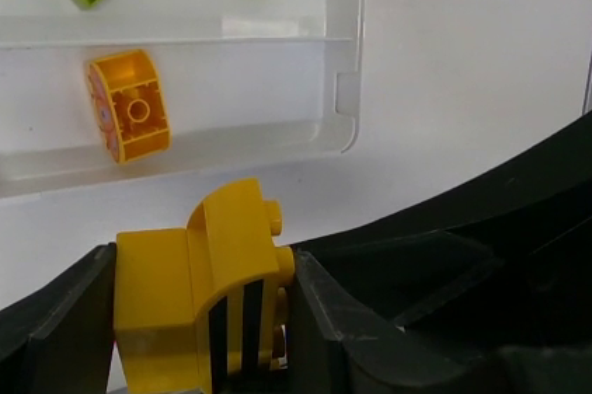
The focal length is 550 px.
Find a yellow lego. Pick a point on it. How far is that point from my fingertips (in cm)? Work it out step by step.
Where the fingertips would meet: pixel (195, 261), depth ≈ 14.9 cm
Yellow lego: pixel (199, 296), depth ≈ 13.1 cm
Ahead = object depth − fingertip depth = 13.1 − 14.9 = -1.8 cm
Right of the fingertips ≈ 0.2 cm
Down from the fingertips ≈ 0.6 cm
Distance = √(ahead² + right² + down²) = √((-1.8)² + 0.2² + 0.6²) = 1.9 cm
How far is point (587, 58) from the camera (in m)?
0.600
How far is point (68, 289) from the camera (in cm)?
11.0
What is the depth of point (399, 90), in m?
0.474
